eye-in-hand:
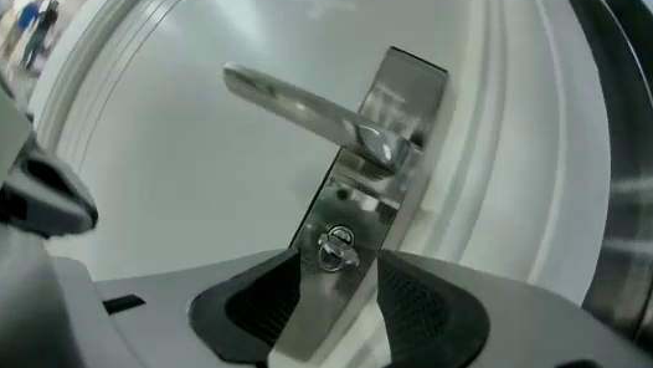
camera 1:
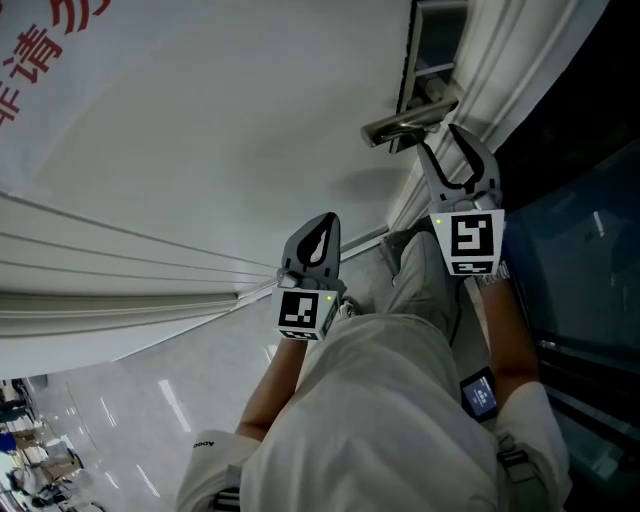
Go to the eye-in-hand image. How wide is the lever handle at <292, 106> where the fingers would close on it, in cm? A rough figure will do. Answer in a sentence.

The physical width of the lever handle at <292, 106> comes out to 2cm.

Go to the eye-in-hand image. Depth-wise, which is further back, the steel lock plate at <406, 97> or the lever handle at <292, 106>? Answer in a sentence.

As for the steel lock plate at <406, 97> and the lever handle at <292, 106>, the farther away is the steel lock plate.

